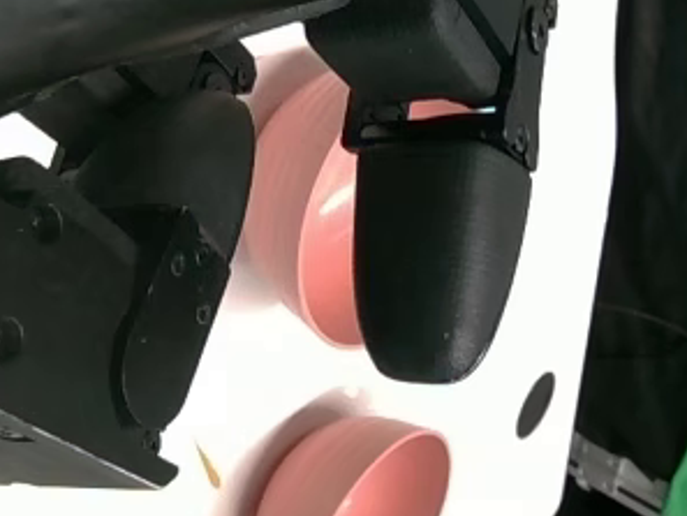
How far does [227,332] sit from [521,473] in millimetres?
457

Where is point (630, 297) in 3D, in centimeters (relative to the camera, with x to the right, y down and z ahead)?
(34.2, 4.7, 107.3)

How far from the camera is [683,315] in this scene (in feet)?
3.412

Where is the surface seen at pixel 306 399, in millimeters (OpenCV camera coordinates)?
(-18, 71, 473)

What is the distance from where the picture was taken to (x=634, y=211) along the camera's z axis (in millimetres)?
1020

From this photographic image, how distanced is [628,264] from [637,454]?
27.0cm

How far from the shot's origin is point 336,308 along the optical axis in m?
0.390

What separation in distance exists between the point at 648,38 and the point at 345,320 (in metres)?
0.670

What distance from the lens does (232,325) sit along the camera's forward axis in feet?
1.323

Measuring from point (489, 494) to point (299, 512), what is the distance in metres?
0.359

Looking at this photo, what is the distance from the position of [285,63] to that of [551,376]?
475mm

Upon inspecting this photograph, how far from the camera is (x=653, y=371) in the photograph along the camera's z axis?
43.16 inches

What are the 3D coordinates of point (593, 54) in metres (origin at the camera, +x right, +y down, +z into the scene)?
(0.166, -0.136, 0.593)

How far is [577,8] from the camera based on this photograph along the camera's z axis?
1.797 feet

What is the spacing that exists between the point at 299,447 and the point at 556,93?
0.278 m

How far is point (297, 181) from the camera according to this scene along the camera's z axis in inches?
12.52

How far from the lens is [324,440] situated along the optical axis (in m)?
0.438

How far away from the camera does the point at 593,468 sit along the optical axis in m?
1.219
